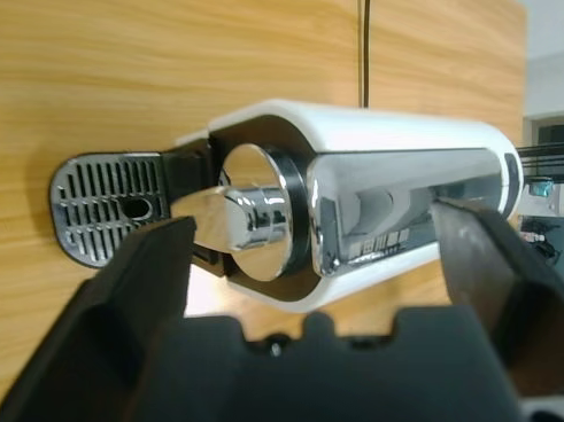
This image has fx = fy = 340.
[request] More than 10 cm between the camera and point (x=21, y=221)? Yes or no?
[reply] Yes
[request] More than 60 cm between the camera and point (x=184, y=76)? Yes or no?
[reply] No
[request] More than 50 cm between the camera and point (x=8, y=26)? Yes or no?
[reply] No
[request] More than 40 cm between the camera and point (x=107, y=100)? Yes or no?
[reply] No
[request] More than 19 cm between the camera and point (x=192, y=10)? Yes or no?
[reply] Yes
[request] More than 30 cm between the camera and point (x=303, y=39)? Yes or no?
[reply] Yes
